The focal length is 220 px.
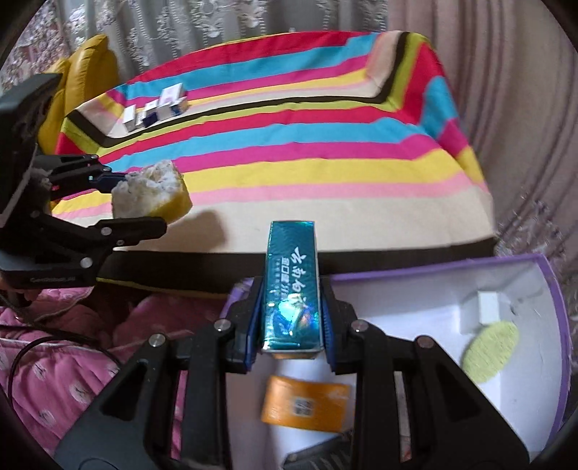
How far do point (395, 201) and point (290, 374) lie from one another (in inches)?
7.72

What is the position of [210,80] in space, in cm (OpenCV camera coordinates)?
(-23.5, -42.9, 51.2)

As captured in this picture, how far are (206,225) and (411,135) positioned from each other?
0.933 ft

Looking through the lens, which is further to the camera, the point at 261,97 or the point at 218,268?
the point at 261,97

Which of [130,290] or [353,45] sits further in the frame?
[353,45]

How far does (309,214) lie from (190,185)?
15.2 cm

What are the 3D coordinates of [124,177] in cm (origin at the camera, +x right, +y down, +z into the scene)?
(-12.9, -3.9, 13.3)

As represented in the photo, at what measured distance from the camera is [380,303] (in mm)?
183

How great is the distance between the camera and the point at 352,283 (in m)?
0.145

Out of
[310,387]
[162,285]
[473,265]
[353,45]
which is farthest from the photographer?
[353,45]

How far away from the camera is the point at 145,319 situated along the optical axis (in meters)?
0.182

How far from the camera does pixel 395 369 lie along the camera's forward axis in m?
0.062

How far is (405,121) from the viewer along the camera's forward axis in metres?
0.304

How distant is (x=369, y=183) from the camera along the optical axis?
8.52 inches

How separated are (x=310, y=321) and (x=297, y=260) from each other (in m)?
0.029

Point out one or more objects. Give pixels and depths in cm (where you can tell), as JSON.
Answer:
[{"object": "teal box", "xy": [292, 286], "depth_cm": 9.5}, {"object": "purple-rimmed bin", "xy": [549, 289]}]

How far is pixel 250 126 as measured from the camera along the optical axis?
0.333 m

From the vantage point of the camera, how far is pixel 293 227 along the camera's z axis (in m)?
0.114
